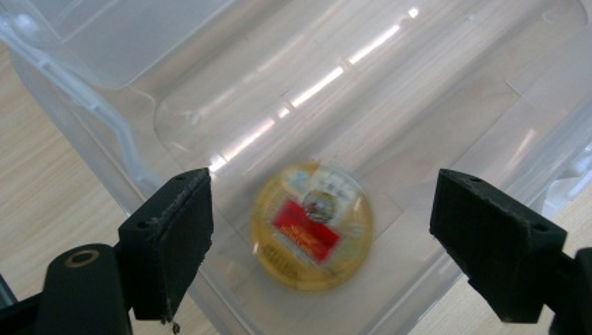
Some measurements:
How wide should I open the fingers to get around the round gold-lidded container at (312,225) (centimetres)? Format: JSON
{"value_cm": 7}

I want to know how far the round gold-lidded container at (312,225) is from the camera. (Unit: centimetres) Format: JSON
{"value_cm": 18}

